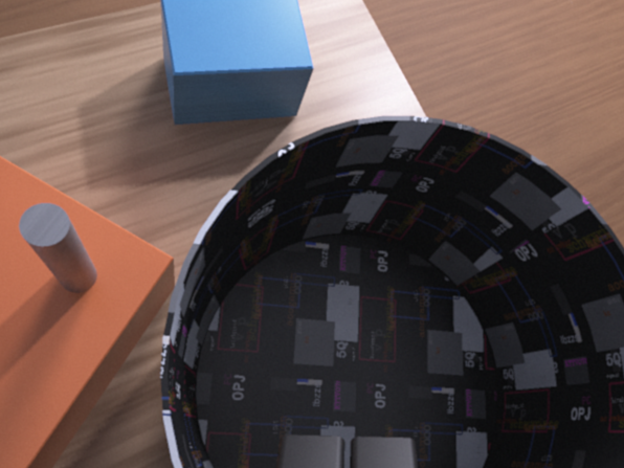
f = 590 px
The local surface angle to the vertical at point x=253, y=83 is 0 deg.
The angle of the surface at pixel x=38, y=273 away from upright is 90 deg.
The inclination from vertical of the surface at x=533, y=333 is 7 deg.
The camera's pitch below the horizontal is 68 deg.
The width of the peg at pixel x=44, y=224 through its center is 12 millimeters.
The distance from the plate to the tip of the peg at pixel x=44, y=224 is 55 millimeters.
